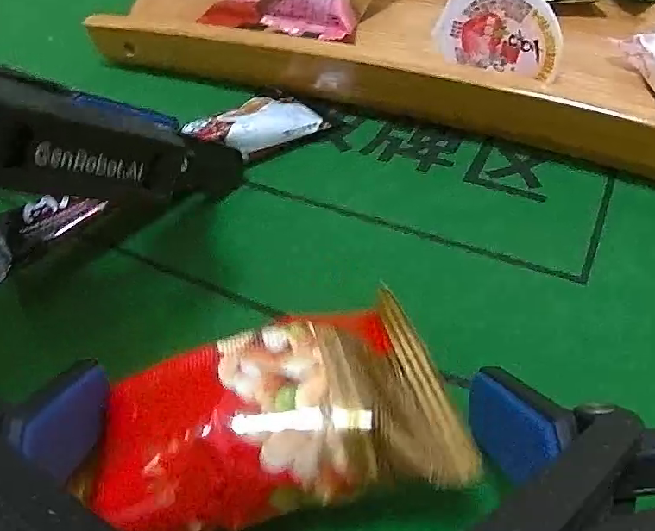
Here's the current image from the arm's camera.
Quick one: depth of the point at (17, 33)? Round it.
38 centimeters.
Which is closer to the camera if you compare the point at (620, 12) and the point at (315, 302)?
The point at (315, 302).
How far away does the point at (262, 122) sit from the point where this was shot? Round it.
25 centimeters.
